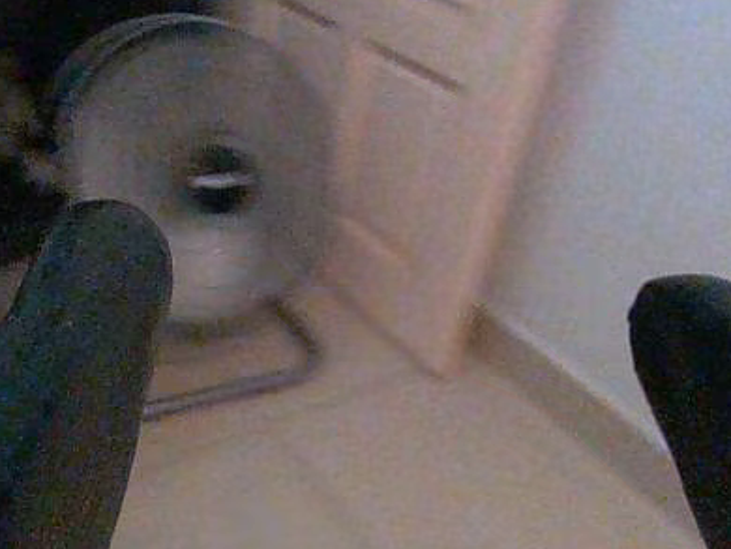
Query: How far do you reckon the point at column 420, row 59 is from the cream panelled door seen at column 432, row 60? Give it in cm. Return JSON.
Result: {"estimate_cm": 2.5}
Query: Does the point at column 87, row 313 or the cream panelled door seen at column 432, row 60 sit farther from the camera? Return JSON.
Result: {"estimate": "cream panelled door seen at column 432, row 60"}
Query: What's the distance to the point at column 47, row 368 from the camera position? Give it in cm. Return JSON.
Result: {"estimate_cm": 6.6}
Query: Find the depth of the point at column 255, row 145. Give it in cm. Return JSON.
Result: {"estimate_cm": 106.7}
